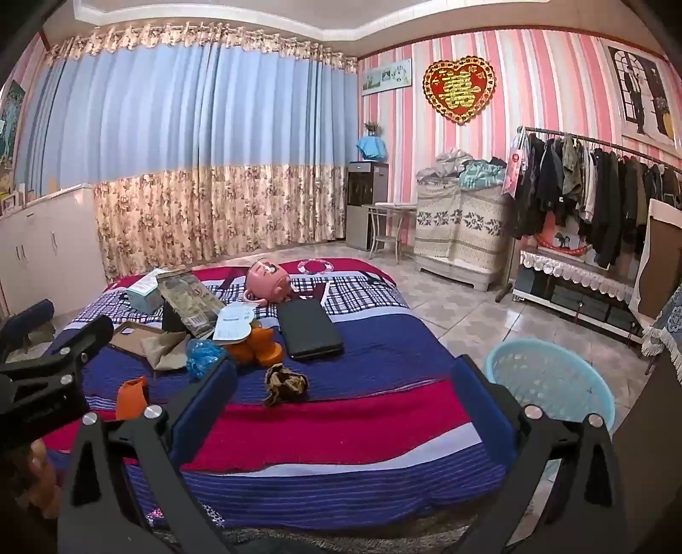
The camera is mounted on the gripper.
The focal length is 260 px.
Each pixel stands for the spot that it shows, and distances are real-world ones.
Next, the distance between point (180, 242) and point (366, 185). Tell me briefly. The distance from point (180, 242) to point (366, 185) is 2.05 meters.
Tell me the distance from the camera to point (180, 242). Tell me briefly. The camera sees point (180, 242) at a depth of 2.13 meters.
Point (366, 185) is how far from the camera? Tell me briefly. Point (366, 185) appears at a camera distance of 2.81 meters.
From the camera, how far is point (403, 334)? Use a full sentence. In this image, the depth of point (403, 334) is roughly 0.40 meters.
